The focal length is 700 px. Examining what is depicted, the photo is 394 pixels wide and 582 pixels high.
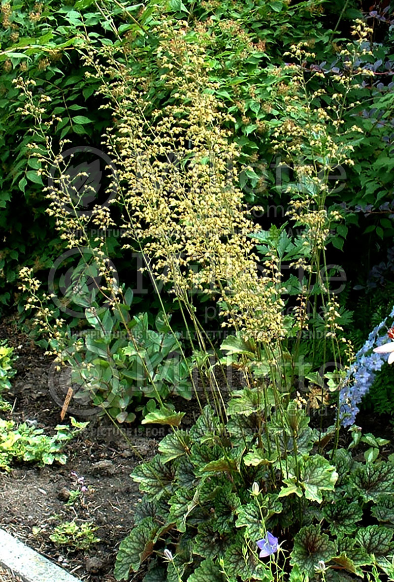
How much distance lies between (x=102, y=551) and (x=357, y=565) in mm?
997

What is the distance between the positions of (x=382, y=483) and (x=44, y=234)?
2785mm

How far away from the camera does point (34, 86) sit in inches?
161

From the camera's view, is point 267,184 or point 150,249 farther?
point 267,184

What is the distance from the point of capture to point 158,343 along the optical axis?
132 inches

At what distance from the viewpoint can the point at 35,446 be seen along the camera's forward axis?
3211 mm

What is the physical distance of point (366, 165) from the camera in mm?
3451

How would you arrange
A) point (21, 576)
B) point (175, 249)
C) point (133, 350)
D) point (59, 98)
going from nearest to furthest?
point (175, 249) → point (21, 576) → point (133, 350) → point (59, 98)

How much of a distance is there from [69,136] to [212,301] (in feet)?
4.20

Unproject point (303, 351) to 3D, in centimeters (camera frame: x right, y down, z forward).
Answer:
(54, 31, 357)

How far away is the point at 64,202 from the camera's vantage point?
2.38 metres

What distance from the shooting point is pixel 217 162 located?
6.48 feet

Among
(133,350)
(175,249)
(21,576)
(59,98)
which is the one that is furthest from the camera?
(59,98)

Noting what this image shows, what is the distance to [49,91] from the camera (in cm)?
394

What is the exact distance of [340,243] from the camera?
3.39 metres

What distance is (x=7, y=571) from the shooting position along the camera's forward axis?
2518 mm

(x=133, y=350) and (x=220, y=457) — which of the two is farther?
(x=133, y=350)

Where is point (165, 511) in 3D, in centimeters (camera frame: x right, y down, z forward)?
(-11, 76, 242)

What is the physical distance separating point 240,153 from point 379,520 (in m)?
1.70

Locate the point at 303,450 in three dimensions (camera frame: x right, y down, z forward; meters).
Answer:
(0.34, 0.51, 2.25)

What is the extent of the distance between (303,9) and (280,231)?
1.76m

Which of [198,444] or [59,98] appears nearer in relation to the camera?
[198,444]

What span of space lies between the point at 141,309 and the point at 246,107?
127 centimetres
